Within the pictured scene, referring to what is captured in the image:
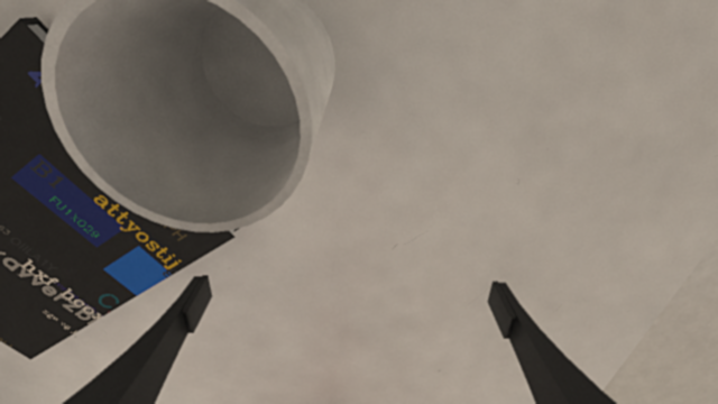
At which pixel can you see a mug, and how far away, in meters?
[190,102], 0.157 meters

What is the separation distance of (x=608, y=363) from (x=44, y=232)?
40.3cm

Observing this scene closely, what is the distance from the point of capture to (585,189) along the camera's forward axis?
0.693ft

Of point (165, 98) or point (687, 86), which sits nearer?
point (165, 98)

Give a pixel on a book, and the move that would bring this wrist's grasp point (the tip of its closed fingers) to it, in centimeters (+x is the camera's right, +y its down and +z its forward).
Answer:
(65,220), offset (-16.7, -1.8, 8.8)

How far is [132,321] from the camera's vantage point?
0.265 m

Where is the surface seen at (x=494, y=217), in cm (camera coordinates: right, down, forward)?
(8.2, 0.9, 22.1)

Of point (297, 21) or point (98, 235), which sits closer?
point (297, 21)

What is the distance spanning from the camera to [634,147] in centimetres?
19.9

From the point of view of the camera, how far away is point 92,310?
0.803ft

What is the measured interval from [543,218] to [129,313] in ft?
0.946

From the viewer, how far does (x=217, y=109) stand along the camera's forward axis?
176 millimetres

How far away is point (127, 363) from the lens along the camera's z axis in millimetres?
87

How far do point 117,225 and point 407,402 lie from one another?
0.857ft

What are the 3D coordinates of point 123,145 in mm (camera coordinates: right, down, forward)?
(-73, -18, 113)

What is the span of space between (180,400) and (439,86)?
1.064ft

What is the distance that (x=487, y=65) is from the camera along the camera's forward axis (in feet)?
0.585

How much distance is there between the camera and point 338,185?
0.210 meters

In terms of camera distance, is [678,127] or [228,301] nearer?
[678,127]
